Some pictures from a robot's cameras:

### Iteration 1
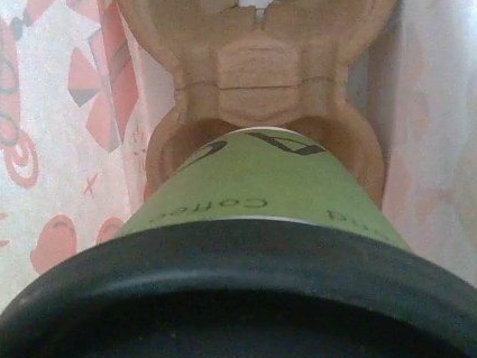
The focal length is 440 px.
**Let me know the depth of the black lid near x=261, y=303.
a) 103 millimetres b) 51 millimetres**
b) 51 millimetres

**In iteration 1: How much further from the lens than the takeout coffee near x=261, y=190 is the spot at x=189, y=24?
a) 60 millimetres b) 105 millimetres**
b) 105 millimetres

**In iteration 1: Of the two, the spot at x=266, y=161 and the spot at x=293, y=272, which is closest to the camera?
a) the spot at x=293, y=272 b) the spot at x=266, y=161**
a) the spot at x=293, y=272


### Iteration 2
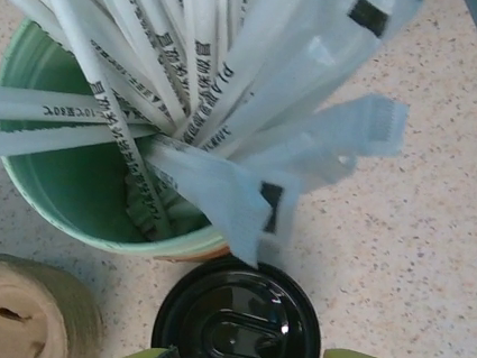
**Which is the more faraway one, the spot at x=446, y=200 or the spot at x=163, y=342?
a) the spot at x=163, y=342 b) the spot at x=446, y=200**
b) the spot at x=446, y=200

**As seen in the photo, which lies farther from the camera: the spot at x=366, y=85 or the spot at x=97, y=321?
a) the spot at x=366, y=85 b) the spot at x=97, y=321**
a) the spot at x=366, y=85

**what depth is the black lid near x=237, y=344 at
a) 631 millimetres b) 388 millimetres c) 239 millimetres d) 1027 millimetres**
c) 239 millimetres

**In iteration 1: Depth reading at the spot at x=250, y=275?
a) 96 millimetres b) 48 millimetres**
b) 48 millimetres

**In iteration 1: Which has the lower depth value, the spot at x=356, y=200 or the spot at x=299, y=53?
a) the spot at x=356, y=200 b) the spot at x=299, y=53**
a) the spot at x=356, y=200

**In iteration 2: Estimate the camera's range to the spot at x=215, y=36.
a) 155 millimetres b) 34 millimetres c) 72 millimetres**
a) 155 millimetres

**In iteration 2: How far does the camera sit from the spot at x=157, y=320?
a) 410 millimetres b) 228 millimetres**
b) 228 millimetres

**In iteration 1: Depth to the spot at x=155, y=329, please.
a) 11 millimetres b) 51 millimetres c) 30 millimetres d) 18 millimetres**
b) 51 millimetres

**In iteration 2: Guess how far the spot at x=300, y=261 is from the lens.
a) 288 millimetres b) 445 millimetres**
a) 288 millimetres

